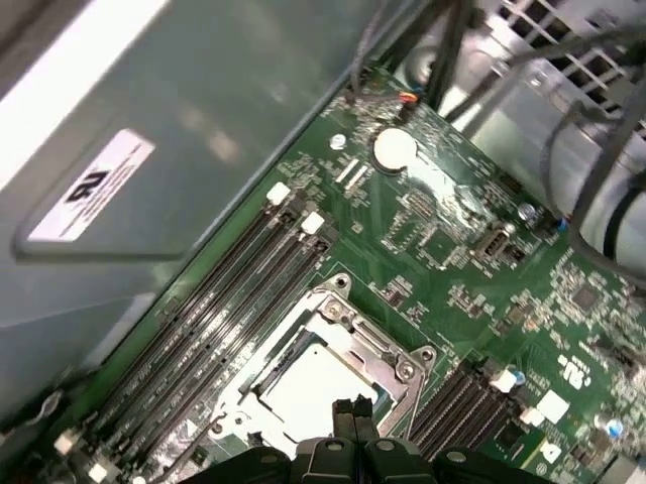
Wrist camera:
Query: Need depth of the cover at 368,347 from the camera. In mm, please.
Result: Roughly 192 millimetres
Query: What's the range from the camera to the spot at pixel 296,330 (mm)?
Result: Roughly 195 millimetres
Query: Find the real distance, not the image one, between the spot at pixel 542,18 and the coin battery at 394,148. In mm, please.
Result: Roughly 94 millimetres
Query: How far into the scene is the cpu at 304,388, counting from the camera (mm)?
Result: Roughly 189 millimetres
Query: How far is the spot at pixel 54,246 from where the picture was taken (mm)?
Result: Roughly 90 millimetres
